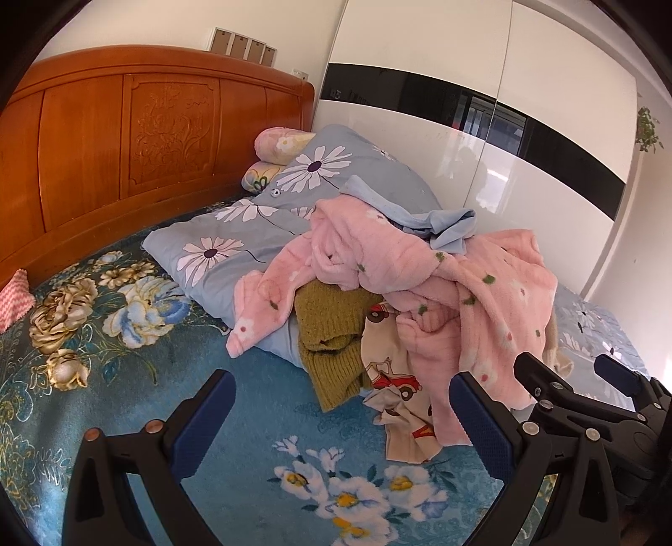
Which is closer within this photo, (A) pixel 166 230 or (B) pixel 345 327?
(B) pixel 345 327

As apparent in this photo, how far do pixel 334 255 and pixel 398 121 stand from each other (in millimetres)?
1442

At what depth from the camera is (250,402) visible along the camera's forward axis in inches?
13.03

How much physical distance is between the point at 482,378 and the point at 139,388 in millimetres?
460

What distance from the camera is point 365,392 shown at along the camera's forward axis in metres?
0.365

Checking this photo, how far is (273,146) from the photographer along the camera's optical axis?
36.22 inches

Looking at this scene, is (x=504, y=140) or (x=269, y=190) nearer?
(x=269, y=190)

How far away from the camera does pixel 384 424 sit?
1.120 feet

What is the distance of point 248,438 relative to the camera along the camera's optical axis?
285mm

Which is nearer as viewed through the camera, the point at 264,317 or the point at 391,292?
the point at 391,292

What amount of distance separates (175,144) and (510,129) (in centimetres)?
168.5

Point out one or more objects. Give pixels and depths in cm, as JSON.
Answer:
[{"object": "bed", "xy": [261, 412], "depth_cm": 32.2}]

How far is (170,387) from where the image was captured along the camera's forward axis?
1.004ft

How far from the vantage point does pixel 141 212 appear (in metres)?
0.625

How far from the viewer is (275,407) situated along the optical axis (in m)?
0.334

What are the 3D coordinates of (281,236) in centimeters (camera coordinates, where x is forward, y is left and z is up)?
(60.2, 14.1, 13.5)

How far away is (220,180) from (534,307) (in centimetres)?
110.5

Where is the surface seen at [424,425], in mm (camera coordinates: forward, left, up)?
(296, -112, -175)
